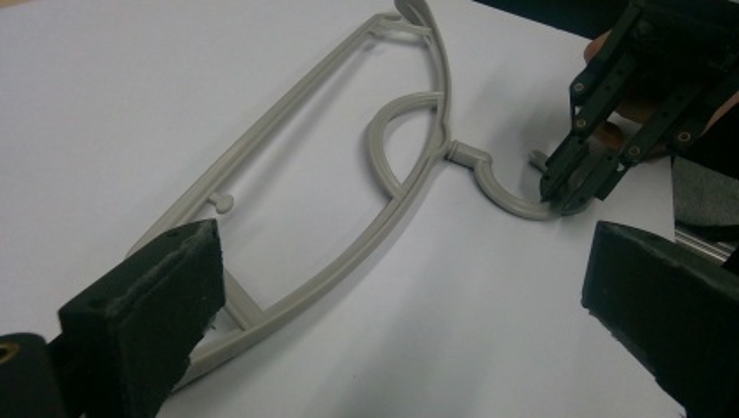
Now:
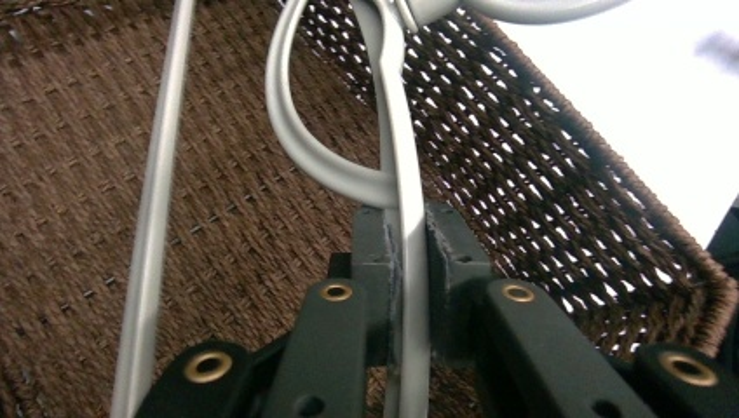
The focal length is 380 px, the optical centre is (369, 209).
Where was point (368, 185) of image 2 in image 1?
moved
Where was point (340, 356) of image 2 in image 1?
on the gripper
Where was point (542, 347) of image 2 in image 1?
on the gripper
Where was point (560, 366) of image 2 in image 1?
on the gripper
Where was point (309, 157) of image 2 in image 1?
moved
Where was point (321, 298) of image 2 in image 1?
on the gripper
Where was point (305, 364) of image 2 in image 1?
on the gripper
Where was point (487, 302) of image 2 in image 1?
on the gripper
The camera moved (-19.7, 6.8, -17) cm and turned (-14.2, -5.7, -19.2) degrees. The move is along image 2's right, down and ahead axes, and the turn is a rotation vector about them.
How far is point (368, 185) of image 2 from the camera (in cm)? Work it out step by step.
Same point in image 1: it moved, so can't triangulate
Depth by eye ≈ 10.1 cm
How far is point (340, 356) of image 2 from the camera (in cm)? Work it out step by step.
Same point in image 1: it moves with the camera, so can't triangulate
Depth by eye ≈ 5.5 cm
